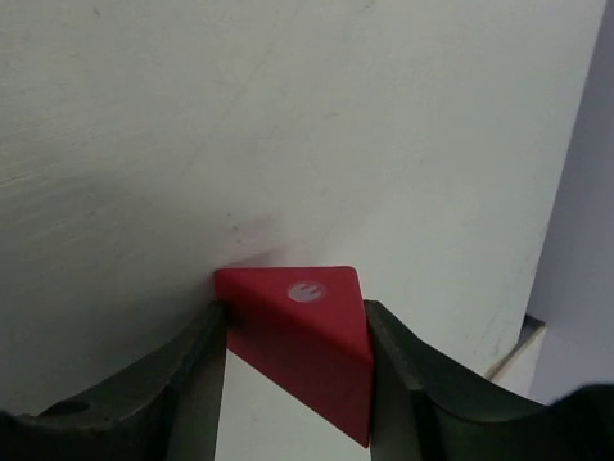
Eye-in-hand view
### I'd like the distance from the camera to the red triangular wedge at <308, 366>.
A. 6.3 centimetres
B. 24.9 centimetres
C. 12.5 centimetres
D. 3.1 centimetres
C

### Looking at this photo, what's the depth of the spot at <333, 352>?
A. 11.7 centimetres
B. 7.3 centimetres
A

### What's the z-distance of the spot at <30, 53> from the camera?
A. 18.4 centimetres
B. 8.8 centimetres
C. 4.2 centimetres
B

